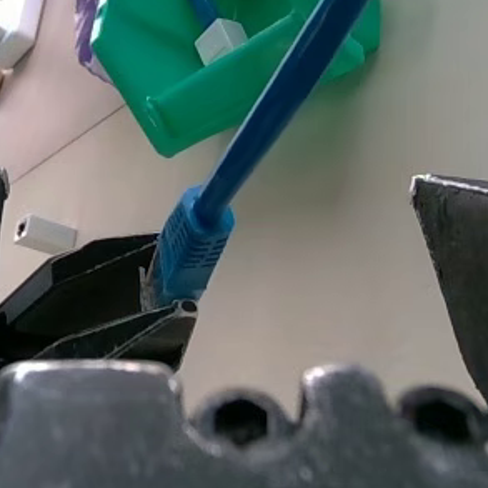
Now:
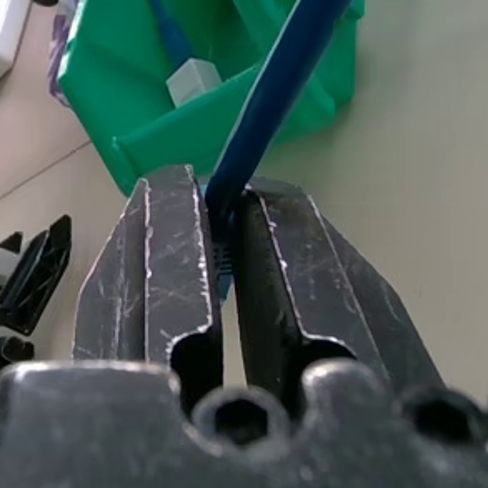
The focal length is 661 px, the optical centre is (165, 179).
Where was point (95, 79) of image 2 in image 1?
[128, 42]
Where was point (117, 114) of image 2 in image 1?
[150, 74]
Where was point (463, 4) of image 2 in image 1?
out of view
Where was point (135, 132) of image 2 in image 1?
[169, 90]
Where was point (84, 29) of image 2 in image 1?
out of view
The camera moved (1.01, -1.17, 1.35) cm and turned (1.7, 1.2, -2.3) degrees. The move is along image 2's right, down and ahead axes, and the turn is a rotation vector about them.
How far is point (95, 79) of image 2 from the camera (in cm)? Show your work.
In image 1: (128, 42)
Lens distortion: small
Without the rotation = (128, 42) rotated by (-1.7, -1.2, 2.3) degrees = (119, 61)
Parallax in x = 119 - 95 = 24 px
Pixels from centre = 119 - 165 = -46 px
Depth = (focal length * move right - pixels from centre * move ahead) / parallax = (661 * 1.01 - (-46) * 1.35) / 24 = (667.61 - (-62.1)) / 24 = 729.71 / 24 = 30.4 cm
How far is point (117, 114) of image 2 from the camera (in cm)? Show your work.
In image 1: (150, 74)
Lens distortion: small
Without the rotation = (150, 74) rotated by (-1.7, -1.2, 2.3) degrees = (140, 93)
Parallax in x = 140 - 117 = 23 px
Pixels from centre = 140 - 165 = -25 px
Depth = (focal length * move right - pixels from centre * move ahead) / parallax = (661 * 1.01 - (-25) * 1.35) / 23 = (667.61 - (-33.75)) / 23 = 701.36 / 23 = 30.5 cm
